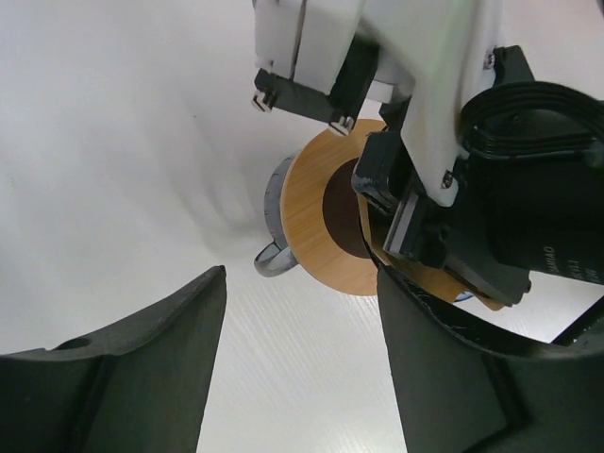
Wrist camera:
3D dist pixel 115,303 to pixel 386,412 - 0.28 meters
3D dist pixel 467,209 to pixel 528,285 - 0.07 meters
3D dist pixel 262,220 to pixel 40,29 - 0.23 meters
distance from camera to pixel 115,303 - 0.30 meters
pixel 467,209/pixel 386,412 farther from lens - pixel 386,412
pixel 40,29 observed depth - 0.28 meters
